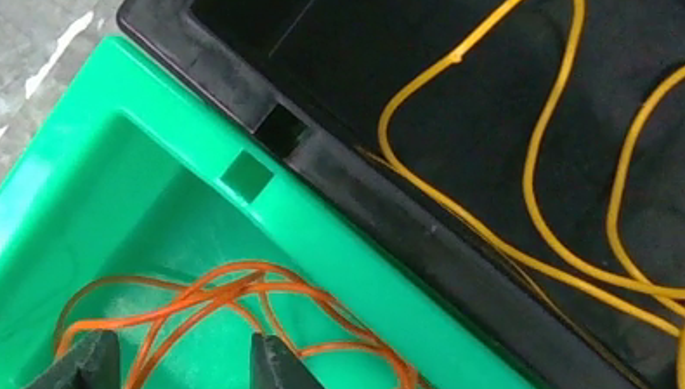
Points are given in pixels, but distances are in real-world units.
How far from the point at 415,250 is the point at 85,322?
121 millimetres

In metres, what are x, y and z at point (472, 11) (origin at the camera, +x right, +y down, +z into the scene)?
(0.031, -0.045, 0.198)

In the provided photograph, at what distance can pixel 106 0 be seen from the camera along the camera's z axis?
0.677 feet

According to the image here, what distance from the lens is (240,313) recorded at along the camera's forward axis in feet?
0.68

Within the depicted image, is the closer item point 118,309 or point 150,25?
point 150,25

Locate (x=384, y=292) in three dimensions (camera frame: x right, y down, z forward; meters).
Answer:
(0.006, 0.016, 0.128)

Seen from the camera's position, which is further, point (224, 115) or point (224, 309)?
point (224, 309)

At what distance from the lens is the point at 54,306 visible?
186 millimetres

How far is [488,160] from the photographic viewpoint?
0.20m

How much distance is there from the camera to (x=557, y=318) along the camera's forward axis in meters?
0.13

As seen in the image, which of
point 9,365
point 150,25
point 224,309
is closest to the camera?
point 150,25

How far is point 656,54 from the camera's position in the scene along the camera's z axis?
0.635 ft

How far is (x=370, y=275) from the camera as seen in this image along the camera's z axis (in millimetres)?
128

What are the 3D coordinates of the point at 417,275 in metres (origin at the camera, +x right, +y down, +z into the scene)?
(0.012, 0.014, 0.128)

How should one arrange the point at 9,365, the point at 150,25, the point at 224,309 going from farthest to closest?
the point at 224,309
the point at 9,365
the point at 150,25

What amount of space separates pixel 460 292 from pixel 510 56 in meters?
0.09

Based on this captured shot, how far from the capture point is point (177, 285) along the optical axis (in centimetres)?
20.6

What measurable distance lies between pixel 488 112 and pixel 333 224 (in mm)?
84

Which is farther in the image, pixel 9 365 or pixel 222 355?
pixel 222 355

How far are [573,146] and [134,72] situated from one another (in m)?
0.12

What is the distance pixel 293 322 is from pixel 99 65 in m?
0.10

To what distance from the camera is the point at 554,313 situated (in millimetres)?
126

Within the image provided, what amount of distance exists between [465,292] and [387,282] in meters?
0.01
